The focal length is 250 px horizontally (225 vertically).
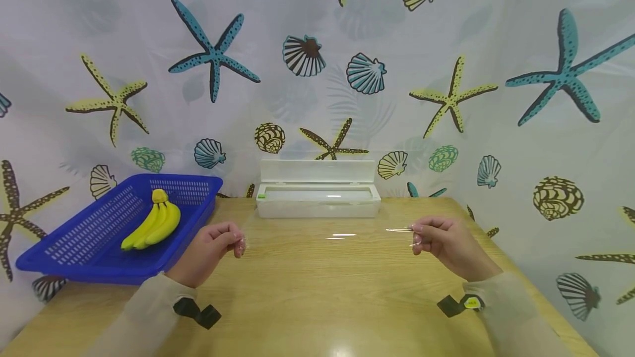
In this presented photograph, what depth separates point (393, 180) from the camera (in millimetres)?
780

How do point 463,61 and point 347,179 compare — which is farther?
point 347,179

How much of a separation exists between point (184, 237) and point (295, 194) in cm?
31.0

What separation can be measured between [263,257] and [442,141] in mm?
593

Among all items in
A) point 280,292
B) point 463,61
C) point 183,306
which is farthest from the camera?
point 463,61

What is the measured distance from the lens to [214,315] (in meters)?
0.36

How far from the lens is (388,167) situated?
74.9cm

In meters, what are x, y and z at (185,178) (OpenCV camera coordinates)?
(-0.386, 0.001, 0.737)

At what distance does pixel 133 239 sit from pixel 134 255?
39 mm

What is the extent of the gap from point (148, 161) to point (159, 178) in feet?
0.20

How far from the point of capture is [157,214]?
0.64 meters

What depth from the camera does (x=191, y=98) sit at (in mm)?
598

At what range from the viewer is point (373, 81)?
592 mm

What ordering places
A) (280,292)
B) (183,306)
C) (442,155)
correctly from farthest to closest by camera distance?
(442,155) > (280,292) > (183,306)

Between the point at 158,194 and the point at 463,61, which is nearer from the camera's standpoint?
the point at 463,61

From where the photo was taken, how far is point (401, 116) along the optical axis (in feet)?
2.15

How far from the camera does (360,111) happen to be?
0.64m

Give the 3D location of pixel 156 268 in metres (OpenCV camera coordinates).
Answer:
(-0.287, 0.180, 0.447)

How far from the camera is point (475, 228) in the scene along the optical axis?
2.259 ft

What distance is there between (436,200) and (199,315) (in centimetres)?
73.6

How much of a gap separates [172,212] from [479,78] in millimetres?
854

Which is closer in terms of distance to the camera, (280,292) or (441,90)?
(280,292)

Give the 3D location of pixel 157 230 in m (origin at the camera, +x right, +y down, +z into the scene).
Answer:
(-0.373, 0.138, 0.586)
